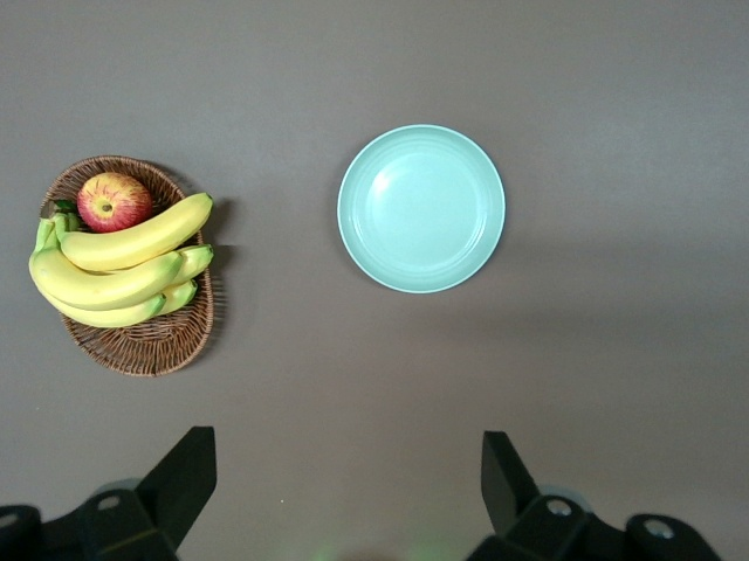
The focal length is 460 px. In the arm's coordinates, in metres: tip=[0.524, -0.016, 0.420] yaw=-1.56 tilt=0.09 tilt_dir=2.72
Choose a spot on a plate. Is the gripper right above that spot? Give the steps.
Plate: at (423, 193)
Spot straight below the gripper: (382, 281)
Offset right in the image ≈ 0.050 m
Offset up in the image ≈ 0.105 m
Image right, in the arm's axes = (cos(yaw), sin(yaw)) = (cos(-1.56), sin(-1.56)) = (0.011, -1.000)
Image up, in the arm's axes = (-sin(yaw), cos(yaw)) = (1.000, 0.011)
Move = offset right × image right + offset up × image up = 0.050 × (0.011, -1.000) + 0.105 × (1.000, 0.011) = (0.106, -0.049) m
Target = tip + move = (0.524, -0.016) + (0.106, -0.049) = (0.630, -0.065) m
Distance to move = √(0.106² + (-0.049)²) = 0.117 m
Lined up (within 0.02 m)? 0.117 ≥ 0.02, so no
